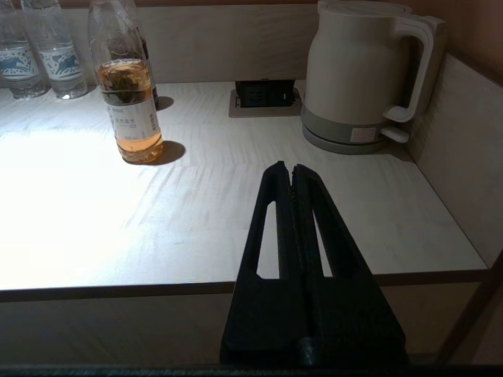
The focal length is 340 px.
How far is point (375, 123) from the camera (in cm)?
46.8
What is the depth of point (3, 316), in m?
0.329
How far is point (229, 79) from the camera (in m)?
0.732
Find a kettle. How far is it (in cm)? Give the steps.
Pixel: (352, 114)
Endpoints: (307, 67), (431, 90)
Size in the image = √((431 − 307)² + (90 − 67)²) = 126 px
Physical size ≈ 16.8 cm
Distance = focal length × physical size ÷ size in the image = 340 × 16.8 ÷ 126 = 45.3 cm
